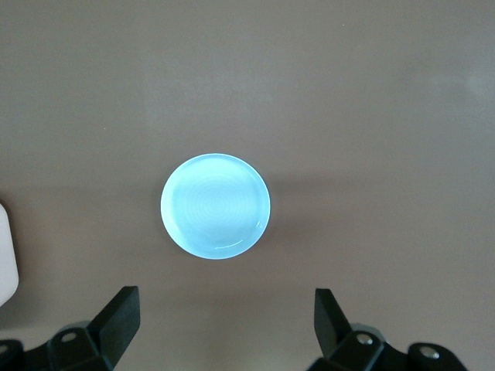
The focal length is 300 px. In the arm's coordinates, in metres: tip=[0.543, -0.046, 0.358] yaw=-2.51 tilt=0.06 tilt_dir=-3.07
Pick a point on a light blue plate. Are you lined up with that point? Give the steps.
Light blue plate: at (215, 197)
Where the gripper would land: (231, 191)
Offset right in the picture ≈ -0.028 m
Offset up in the picture ≈ -0.009 m
Picture right, in the arm's axes = (cos(yaw), sin(yaw)) = (cos(-2.51), sin(-2.51)) = (-0.807, -0.590)
Picture up, in the arm's axes = (-sin(yaw), cos(yaw)) = (0.590, -0.807)
Move = offset right · picture right + offset up · picture up = -0.028 · (-0.807, -0.590) + (-0.009) · (0.590, -0.807) = (0.017, 0.024) m
Target = tip + move = (0.543, -0.046) + (0.017, 0.024) = (0.560, -0.022) m
Distance to move = √(0.017² + 0.024²) = 0.029 m
Lined up (within 0.02 m)? 0.029 ≥ 0.02, so no
